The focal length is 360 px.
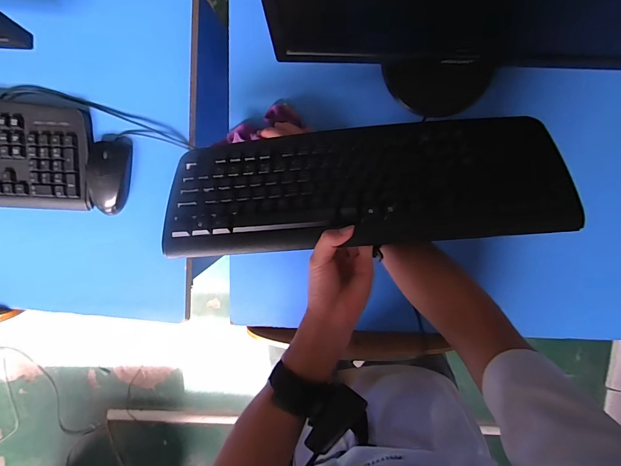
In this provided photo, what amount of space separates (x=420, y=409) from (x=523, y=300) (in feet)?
1.880

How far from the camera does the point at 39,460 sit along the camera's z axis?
5.370 feet

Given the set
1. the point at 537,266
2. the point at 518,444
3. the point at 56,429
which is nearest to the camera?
the point at 518,444

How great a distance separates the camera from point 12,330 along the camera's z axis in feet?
4.990

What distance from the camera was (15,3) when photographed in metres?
0.550

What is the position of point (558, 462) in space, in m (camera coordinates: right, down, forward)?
(0.167, 0.154, 0.239)

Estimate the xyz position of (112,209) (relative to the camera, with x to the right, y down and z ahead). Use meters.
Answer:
(-0.317, -0.038, 0.569)

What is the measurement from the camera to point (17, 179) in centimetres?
55.4

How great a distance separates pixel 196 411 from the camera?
157.5 centimetres

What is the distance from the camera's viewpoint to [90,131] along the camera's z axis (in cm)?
55.4

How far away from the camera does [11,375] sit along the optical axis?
153.0 cm

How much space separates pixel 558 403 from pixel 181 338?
1446mm

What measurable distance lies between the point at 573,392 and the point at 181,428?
5.450 ft

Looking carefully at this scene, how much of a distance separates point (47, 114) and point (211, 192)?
33.7 centimetres

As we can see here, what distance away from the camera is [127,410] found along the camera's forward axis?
5.058 feet

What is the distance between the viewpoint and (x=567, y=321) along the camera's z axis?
81.5 centimetres

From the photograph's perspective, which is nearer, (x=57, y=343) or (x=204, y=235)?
(x=204, y=235)

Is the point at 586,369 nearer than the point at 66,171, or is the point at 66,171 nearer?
the point at 66,171

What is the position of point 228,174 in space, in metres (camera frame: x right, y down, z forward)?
(-0.101, -0.073, 0.438)

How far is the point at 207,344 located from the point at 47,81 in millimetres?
1165

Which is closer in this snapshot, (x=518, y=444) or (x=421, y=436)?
(x=518, y=444)

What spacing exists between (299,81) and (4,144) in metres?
0.464

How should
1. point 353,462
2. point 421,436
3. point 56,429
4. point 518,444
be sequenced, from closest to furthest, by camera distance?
point 518,444 → point 353,462 → point 421,436 → point 56,429
